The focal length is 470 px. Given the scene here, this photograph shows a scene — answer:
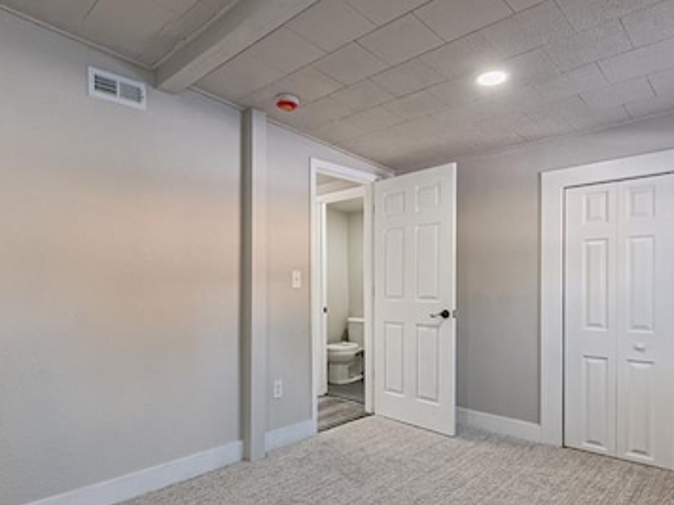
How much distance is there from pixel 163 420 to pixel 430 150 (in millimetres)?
2854

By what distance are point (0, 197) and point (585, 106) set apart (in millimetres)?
3251

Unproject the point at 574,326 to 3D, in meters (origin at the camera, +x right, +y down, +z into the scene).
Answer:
(1.66, 0.53, 3.51)

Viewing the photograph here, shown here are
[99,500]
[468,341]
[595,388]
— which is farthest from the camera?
[468,341]

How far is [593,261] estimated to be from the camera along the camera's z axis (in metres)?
3.45

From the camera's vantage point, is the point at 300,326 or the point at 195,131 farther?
the point at 300,326

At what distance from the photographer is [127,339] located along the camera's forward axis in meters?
2.44

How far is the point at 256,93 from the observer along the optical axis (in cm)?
288

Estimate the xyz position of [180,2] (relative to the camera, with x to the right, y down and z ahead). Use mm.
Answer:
(-691, -1084, 2036)

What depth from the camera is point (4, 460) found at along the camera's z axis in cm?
194

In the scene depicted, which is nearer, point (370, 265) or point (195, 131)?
point (195, 131)

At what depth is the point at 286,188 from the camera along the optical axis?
348cm

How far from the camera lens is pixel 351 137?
3.64m

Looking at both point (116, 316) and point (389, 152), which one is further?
point (389, 152)

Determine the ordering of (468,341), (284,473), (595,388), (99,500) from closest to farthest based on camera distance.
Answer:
(99,500), (284,473), (595,388), (468,341)

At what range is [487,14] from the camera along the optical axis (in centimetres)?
207

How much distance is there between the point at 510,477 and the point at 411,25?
2552 mm

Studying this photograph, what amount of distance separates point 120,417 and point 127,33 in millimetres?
1951

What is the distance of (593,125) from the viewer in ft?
11.1

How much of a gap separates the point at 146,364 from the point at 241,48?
1721 millimetres

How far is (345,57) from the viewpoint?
243 cm

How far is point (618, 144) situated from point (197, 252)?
2.86 meters

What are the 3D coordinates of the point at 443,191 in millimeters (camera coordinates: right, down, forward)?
(802, -464, 3780)
